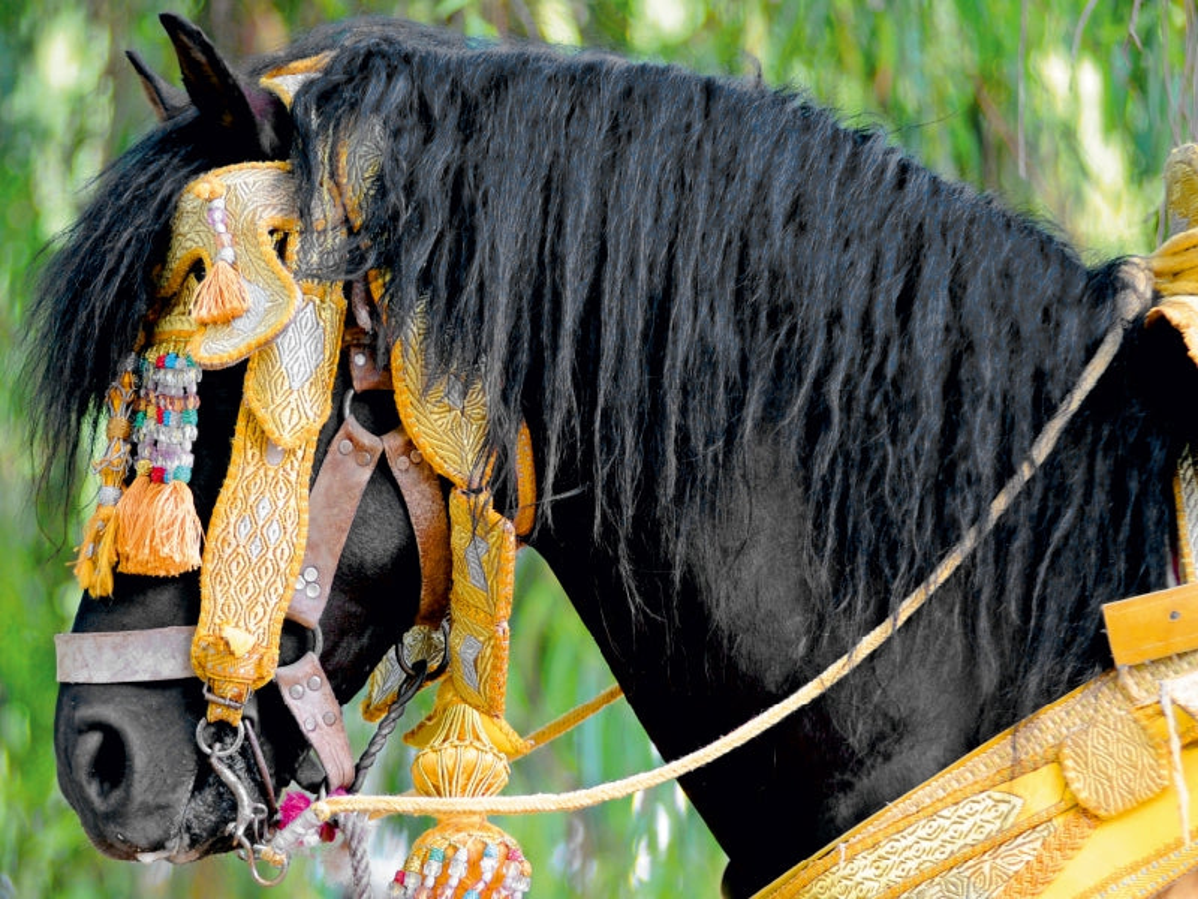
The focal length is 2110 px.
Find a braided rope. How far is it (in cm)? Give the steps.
Location: (815, 686)
Edges: (324, 818), (1144, 309)
Apparent size = √((1144 - 324)² + (818 - 309)²) = 965 px
Physical size ≈ 74.3 cm
Depth = focal length · physical size / apparent size = 2110 · 74.3 / 965 = 162.5 cm
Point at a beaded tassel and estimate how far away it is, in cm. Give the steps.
Location: (111, 487)
Edges: (93, 595), (132, 355)
Apparent size = √((132 - 93)² + (595 - 355)²) = 243 px
Physical size ≈ 19.6 cm
Depth = focal length · physical size / apparent size = 2110 · 19.6 / 243 = 170.2 cm
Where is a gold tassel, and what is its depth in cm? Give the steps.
Location: (157, 528)
Edges: (143, 463), (168, 576)
Apparent size = √((168 - 143)² + (576 - 463)²) = 116 px
Physical size ≈ 9.0 cm
Depth = focal length · physical size / apparent size = 2110 · 9.0 / 116 = 163.7 cm
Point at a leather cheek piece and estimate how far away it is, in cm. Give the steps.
Location: (318, 716)
Edges: (295, 661), (348, 785)
Apparent size = √((348 - 295)² + (785 - 661)²) = 135 px
Physical size ≈ 11.0 cm
Depth = focal length · physical size / apparent size = 2110 · 11.0 / 135 = 171.9 cm
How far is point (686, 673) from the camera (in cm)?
169.6
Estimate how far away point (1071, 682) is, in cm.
161.0
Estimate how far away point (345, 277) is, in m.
1.65
